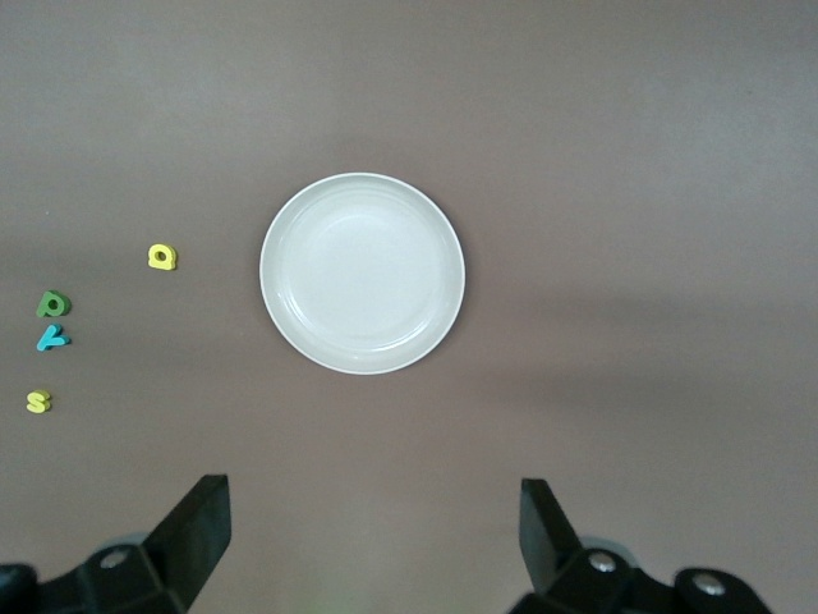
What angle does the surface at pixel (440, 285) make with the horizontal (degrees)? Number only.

26

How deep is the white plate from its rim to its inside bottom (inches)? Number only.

0.7

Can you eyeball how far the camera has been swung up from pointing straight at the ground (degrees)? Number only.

14

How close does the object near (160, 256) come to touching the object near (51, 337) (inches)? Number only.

5.0

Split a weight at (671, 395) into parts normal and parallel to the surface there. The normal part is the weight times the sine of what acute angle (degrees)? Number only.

90

